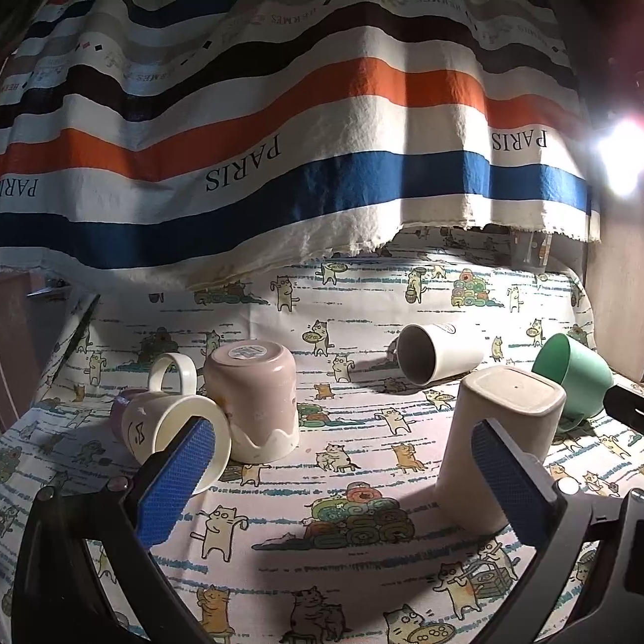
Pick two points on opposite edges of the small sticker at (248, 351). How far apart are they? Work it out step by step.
Physical span ≈ 3.5 cm
Edge pixels: (228, 353), (267, 351)
Span in pixels = √((267 − 228)² + (353 − 351)²) = 39 px
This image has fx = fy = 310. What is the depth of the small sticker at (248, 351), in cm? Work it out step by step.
Distance from the camera = focal length × physical span / span in pixels = 310 × 3.5 / 39 = 27.8 cm
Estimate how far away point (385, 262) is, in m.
0.461
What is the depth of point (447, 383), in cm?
40.3
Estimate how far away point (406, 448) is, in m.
0.271
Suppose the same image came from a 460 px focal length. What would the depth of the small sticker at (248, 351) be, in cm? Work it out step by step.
Distance from the camera = focal length × physical span / span in pixels = 460 × 3.5 / 39 = 41.3 cm
